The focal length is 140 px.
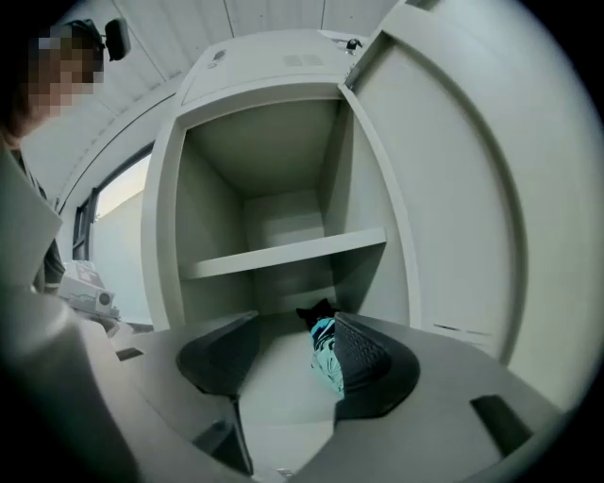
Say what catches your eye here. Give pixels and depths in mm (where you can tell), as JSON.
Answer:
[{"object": "folded teal-and-black umbrella", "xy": [325, 354], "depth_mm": 153}, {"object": "pale grey metal locker", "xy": [164, 236]}, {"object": "thin horizontal shelf", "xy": [282, 253], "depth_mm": 169}]

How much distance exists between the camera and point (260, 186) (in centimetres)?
45.2

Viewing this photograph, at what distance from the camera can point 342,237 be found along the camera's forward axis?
6.94 inches

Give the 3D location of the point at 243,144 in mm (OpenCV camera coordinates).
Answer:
(-115, -191, 242)

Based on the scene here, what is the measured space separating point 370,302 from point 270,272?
0.36 meters

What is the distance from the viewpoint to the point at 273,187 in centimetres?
47.7

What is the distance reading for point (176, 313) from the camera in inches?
4.49

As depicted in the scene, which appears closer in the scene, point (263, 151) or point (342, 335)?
point (342, 335)

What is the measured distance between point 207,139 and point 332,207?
0.33m

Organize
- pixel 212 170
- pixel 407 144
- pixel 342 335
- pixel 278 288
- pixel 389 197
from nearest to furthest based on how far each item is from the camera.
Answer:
pixel 342 335 < pixel 407 144 < pixel 389 197 < pixel 212 170 < pixel 278 288

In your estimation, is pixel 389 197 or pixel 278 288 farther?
pixel 278 288

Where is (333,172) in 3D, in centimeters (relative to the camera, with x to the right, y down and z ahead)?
(7.8, -16.7, 32.3)

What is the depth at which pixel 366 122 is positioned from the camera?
0.13 m

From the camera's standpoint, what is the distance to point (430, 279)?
0.11 m

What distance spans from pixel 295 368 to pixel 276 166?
461mm

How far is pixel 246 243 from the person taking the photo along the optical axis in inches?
19.98

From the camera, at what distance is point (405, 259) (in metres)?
0.12

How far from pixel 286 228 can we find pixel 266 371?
438 mm
